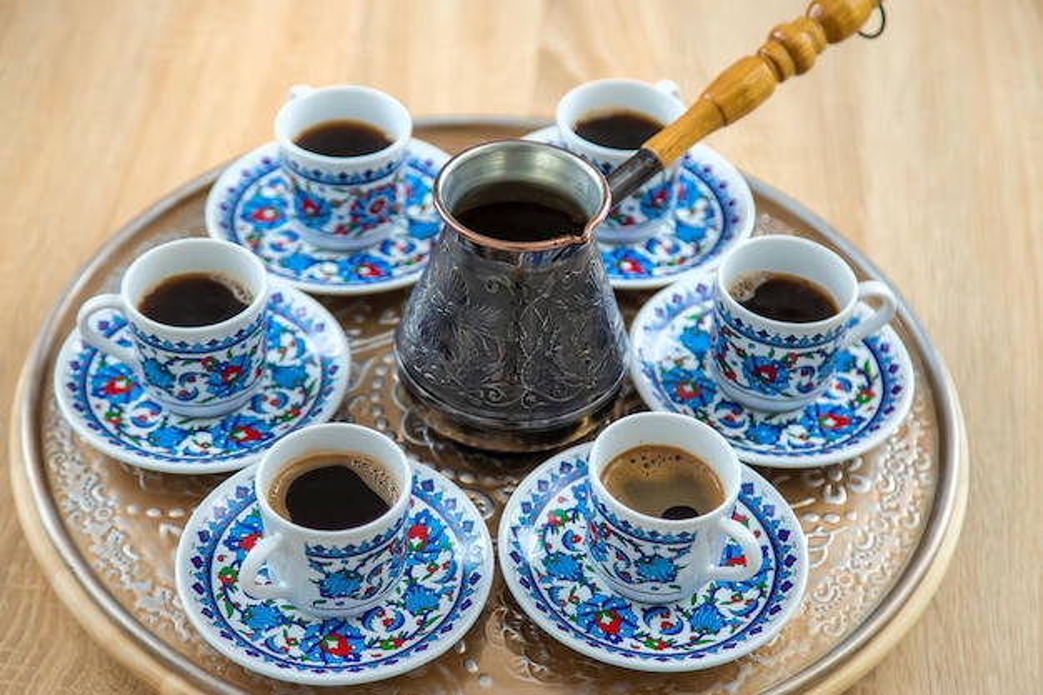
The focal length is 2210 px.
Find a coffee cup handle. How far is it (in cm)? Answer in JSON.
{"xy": [97, 334], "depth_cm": 89.4}
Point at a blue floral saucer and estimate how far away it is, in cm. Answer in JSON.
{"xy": [335, 642], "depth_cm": 81.6}
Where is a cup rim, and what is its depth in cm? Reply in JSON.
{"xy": [319, 449], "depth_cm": 83.8}
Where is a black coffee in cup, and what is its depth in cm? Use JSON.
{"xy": [663, 482], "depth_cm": 83.8}
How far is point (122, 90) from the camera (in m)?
1.19
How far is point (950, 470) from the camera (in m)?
0.90
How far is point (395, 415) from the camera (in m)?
0.91
